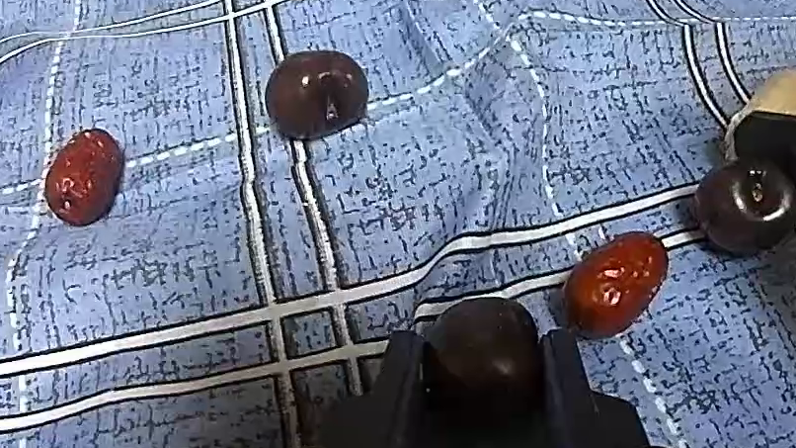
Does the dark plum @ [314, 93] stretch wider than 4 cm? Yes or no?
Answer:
no
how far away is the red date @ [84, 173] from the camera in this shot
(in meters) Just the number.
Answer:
0.141
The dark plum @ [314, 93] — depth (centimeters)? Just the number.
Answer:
15.7
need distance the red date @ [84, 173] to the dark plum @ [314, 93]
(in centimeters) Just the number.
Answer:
6.9
